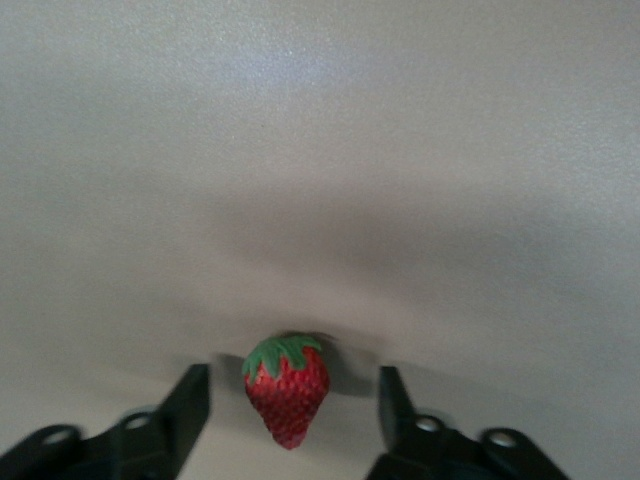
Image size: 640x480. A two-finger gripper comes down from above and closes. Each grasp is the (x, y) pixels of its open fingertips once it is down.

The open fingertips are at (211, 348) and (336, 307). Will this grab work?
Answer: No

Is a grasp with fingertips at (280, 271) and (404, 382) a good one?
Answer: No

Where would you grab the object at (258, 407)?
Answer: [[234, 394], [356, 358]]

